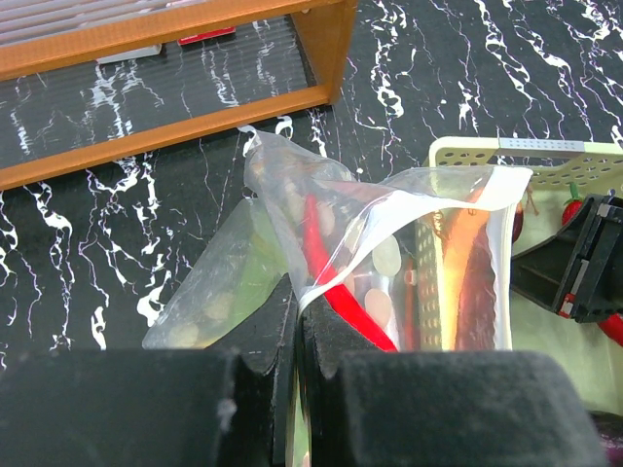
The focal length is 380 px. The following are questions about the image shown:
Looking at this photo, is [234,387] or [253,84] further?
[253,84]

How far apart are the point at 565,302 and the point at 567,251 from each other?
42 millimetres

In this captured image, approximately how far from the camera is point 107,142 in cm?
39.6

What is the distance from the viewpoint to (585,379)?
0.363 meters

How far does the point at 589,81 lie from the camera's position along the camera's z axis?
0.459 m

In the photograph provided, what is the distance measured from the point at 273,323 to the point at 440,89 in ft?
1.438

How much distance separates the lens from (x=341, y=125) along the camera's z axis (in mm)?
433

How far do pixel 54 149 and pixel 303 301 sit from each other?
0.422 metres

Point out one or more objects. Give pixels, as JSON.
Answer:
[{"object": "clear zip-top bag", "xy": [428, 209]}]

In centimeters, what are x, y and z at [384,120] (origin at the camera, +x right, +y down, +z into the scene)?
(9.2, -13.3, 43.7)

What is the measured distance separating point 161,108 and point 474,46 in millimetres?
385

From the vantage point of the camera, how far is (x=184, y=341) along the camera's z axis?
35.6 centimetres

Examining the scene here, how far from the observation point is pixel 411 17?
0.475 metres

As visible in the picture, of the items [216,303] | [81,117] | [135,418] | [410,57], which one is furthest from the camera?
[410,57]

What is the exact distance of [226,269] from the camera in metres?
0.378

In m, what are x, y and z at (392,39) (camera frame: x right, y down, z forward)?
(0.109, -0.242, 0.466)

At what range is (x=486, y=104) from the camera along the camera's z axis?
44.6 centimetres

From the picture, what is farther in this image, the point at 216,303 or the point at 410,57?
the point at 410,57
